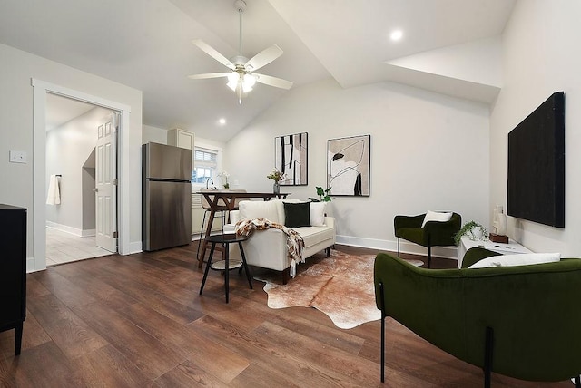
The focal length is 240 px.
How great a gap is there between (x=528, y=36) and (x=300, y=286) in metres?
2.97

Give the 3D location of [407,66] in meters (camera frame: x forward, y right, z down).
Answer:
(3.27, 1.57, -1.72)

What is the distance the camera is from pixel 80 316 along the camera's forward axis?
1861mm

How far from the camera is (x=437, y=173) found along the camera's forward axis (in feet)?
12.2

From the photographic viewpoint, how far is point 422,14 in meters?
2.56

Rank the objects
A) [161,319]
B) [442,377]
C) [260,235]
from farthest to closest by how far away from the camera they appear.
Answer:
[260,235] > [161,319] > [442,377]

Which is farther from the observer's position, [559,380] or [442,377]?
[442,377]

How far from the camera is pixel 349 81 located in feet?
13.8

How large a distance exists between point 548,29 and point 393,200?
8.77 ft

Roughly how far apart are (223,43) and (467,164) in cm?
408

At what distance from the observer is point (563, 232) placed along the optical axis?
59.2 inches

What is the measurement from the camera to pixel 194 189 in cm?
574

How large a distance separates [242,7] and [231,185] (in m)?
3.83

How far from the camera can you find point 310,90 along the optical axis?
194 inches

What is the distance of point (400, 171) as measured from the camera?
398 cm

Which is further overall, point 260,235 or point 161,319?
point 260,235

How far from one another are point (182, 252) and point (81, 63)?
9.53ft

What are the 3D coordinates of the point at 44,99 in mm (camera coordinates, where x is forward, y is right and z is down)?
(2941, -2990, -1151)

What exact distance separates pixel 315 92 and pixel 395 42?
2026 mm

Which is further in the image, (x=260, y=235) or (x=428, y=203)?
(x=428, y=203)

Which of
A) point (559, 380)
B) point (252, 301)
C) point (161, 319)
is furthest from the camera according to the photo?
point (252, 301)

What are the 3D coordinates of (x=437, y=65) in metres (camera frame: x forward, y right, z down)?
(3.08, 1.86, -1.63)

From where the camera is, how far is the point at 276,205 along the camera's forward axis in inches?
133
